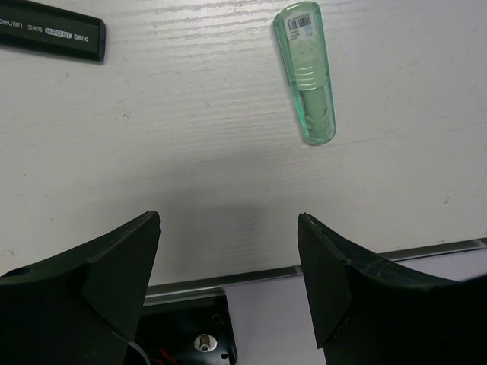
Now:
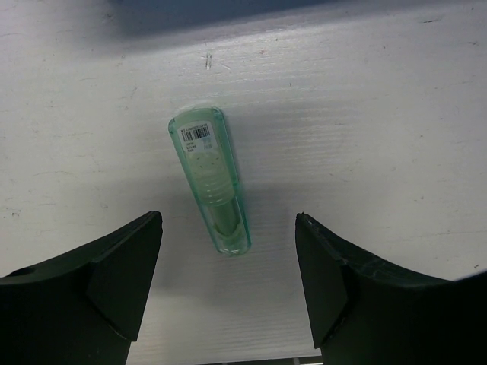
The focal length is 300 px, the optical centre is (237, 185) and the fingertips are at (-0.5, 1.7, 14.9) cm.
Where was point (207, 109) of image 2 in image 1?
[309, 2]
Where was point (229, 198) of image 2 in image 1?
[322, 83]
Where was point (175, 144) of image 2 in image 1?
[279, 36]
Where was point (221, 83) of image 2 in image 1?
out of view
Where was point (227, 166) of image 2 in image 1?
[322, 53]
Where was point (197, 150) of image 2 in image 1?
[300, 38]
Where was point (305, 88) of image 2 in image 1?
out of view
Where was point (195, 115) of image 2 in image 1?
[300, 6]
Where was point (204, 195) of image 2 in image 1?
[301, 80]
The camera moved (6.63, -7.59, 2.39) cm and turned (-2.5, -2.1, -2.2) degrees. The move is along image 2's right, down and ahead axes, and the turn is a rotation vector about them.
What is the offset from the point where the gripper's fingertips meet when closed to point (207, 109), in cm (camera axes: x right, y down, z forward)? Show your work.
Match in image 1: (309, 2)
Lens distortion: small
Corrected for the turn = (309, 2) rotated by (2.5, 2.1, 2.2) degrees = (330, -15)
Parallax in y = -15 - 109 = -124 px
Pixels from centre = -15 - 185 = -200 px
Depth = (focal length · move down - pixels from centre · move ahead) / parallax = (300 · (-7.59) - (-200) · 2.39) / (-124) = (-2277 - (-478)) / (-124) = -1799 / (-124) = 14.5 cm
Right of the camera = (x - centre x) · depth / focal length = (207 - 237) · 14.5 / 300 = -1.4 cm
Down from the camera = (y - centre y) · depth / focal length = (109 - 185) · 14.5 / 300 = -3.7 cm
From the fingertips = (right, down, depth) - fingertips = (-1.4, -3.7, 14.5) - (-0.5, 1.7, 14.9) = (-0.9, -5.4, -0.4) cm
Between the fingers? no
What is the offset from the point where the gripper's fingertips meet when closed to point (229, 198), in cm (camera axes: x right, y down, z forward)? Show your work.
Match in image 1: (322, 83)
Lens distortion: small
Corrected for the turn = (322, 83) rotated by (2.5, 2.1, 2.2) degrees = (340, 71)
Parallax in y = 71 - 198 = -127 px
Pixels from centre = 71 - 185 = -114 px
Depth = (focal length · move down - pixels from centre · move ahead) / parallax = (300 · (-7.59) - (-114) · 2.39) / (-127) = (-2277 - (-272.46)) / (-127) = -2004.54 / (-127) = 15.8 cm
Right of the camera = (x - centre x) · depth / focal length = (229 - 237) · 15.8 / 300 = -0.4 cm
Down from the camera = (y - centre y) · depth / focal length = (198 - 185) · 15.8 / 300 = 0.7 cm
From the fingertips = (right, down, depth) - fingertips = (-0.4, 0.7, 15.8) - (-0.5, 1.7, 14.9) = (0.1, -1.0, 0.9) cm
Between the fingers? maybe
